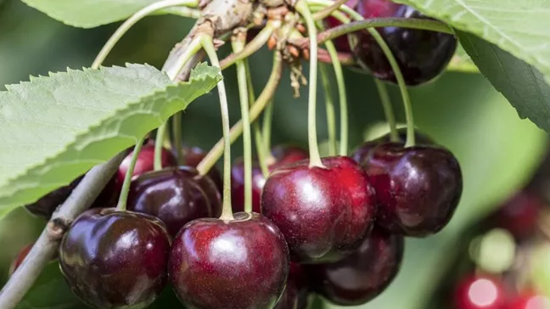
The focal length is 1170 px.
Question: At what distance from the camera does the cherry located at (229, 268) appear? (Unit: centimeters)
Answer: 24.1 cm from the camera.

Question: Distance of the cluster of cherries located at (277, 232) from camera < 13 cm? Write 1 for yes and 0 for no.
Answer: 0

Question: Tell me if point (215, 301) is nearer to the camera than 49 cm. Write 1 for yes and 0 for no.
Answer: 1

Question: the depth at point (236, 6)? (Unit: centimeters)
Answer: Its depth is about 28.1 cm.

